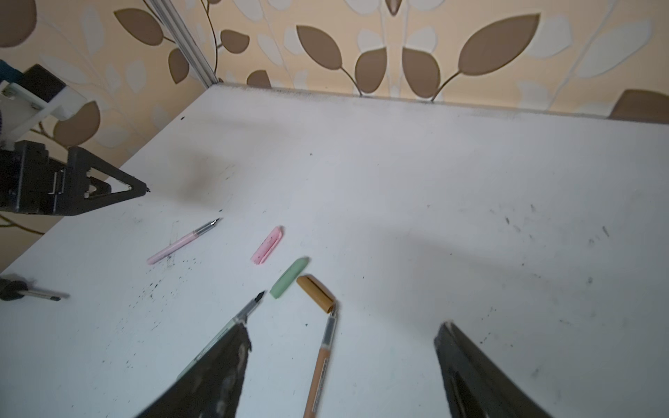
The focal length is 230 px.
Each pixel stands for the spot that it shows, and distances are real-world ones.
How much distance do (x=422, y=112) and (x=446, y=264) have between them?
0.29m

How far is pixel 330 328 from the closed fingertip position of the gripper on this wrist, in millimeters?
192

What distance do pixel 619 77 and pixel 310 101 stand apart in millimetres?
526

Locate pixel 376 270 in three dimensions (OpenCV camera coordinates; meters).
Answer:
(0.043, 0.081, 0.298)

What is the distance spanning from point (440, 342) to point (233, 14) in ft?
2.34

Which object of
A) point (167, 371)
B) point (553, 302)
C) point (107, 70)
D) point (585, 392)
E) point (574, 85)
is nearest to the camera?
point (585, 392)

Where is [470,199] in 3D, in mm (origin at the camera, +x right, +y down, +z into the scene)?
(179, -4, 328)

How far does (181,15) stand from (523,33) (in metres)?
0.78

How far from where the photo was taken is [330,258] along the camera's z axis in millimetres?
319

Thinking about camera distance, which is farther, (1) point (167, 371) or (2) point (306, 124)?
(2) point (306, 124)

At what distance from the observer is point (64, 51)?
0.49 metres

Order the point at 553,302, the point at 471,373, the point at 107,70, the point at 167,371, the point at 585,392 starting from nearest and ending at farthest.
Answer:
1. the point at 471,373
2. the point at 585,392
3. the point at 553,302
4. the point at 167,371
5. the point at 107,70

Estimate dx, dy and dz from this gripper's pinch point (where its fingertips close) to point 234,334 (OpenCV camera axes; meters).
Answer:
(-0.040, -0.004, -0.005)

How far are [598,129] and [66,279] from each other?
2.875 feet

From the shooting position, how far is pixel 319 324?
0.28 meters

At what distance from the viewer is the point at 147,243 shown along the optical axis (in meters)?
0.40

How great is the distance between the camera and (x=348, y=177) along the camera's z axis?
395 millimetres

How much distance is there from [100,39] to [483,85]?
2.710 feet

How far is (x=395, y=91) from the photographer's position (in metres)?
0.51

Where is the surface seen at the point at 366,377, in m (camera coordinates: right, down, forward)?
(0.024, 0.167, 0.240)

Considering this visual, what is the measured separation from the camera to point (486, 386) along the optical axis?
61 mm

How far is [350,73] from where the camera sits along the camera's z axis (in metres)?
0.52

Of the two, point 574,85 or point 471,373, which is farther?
point 574,85

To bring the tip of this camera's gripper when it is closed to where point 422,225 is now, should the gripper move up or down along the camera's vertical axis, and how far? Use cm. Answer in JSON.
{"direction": "up", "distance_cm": 2.2}

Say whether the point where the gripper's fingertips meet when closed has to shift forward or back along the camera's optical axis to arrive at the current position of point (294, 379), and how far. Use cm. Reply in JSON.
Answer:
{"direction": "forward", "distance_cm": 15.6}

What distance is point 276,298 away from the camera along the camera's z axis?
0.982 ft

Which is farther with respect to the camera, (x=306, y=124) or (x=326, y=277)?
(x=306, y=124)
